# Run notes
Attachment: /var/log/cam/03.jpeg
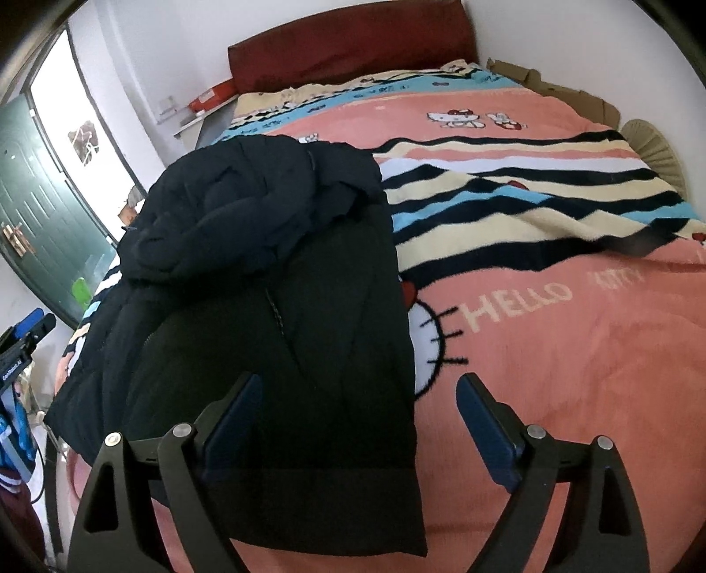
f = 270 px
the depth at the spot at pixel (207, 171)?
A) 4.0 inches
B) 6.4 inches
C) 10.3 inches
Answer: C) 10.3 inches
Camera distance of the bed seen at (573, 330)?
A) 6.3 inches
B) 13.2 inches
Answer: A) 6.3 inches
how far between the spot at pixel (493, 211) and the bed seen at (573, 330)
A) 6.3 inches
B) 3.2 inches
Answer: A) 6.3 inches
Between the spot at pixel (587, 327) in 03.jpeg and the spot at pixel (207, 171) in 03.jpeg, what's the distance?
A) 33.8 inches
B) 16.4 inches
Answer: B) 16.4 inches
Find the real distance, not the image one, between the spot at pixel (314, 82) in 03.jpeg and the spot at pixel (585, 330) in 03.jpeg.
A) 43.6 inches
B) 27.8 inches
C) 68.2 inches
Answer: C) 68.2 inches
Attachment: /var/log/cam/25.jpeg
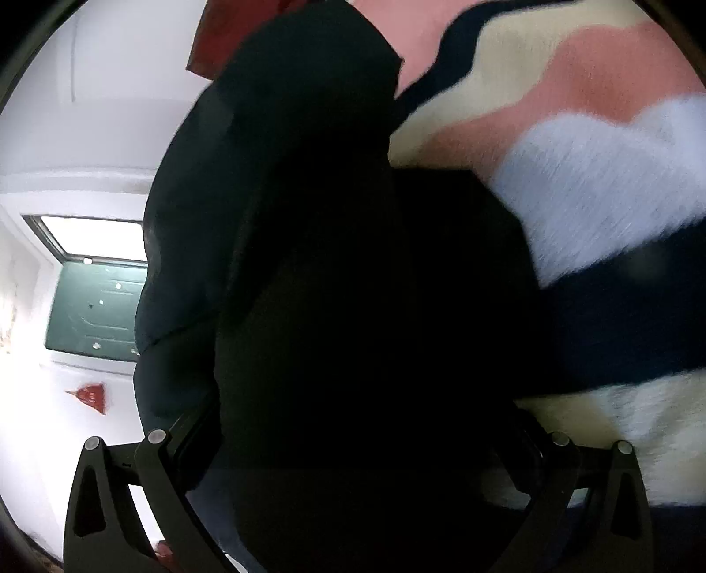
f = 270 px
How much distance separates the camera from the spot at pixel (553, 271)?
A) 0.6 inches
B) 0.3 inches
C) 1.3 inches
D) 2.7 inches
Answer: D) 2.7 inches
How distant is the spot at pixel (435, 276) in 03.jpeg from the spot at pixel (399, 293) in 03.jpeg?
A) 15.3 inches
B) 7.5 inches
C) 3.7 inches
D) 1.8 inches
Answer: D) 1.8 inches
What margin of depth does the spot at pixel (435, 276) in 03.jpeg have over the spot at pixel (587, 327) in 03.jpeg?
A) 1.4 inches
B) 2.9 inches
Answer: B) 2.9 inches
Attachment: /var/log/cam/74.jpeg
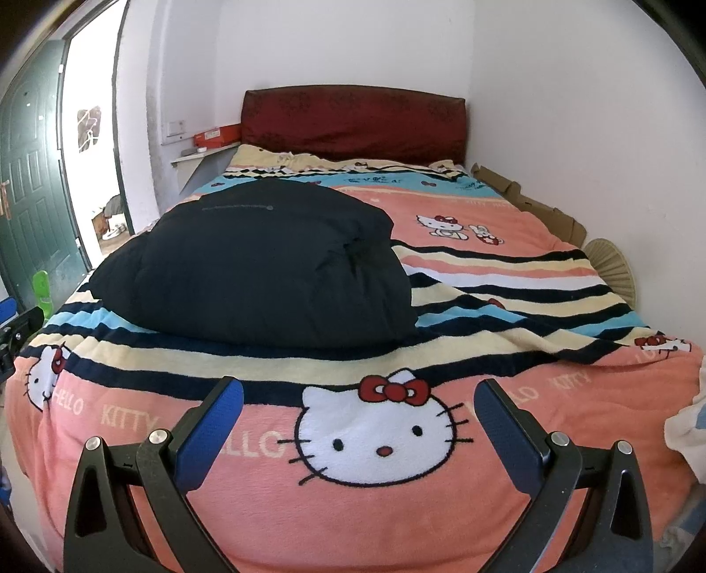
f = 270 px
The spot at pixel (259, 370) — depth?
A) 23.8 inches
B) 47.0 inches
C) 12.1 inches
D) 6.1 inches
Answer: C) 12.1 inches
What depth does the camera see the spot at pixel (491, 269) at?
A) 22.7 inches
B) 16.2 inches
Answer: A) 22.7 inches
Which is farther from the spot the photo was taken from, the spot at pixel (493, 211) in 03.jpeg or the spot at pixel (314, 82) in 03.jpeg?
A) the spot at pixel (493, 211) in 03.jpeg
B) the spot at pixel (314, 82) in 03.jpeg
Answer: B) the spot at pixel (314, 82) in 03.jpeg
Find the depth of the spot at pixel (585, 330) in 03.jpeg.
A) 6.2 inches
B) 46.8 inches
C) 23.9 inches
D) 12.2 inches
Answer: A) 6.2 inches
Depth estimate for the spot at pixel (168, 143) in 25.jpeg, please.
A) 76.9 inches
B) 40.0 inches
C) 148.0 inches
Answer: B) 40.0 inches
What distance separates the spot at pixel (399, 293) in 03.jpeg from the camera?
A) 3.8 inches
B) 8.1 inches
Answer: B) 8.1 inches
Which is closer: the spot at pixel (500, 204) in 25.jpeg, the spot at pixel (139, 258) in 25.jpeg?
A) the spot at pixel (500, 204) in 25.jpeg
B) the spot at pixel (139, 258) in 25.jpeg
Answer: A) the spot at pixel (500, 204) in 25.jpeg
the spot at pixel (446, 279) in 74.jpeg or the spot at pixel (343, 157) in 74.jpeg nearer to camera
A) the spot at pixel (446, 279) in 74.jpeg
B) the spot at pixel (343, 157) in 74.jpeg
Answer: A) the spot at pixel (446, 279) in 74.jpeg
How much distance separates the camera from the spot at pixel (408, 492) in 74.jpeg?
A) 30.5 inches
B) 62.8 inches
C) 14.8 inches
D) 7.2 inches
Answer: D) 7.2 inches
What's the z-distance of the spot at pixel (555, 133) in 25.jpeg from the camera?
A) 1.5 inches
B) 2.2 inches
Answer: B) 2.2 inches
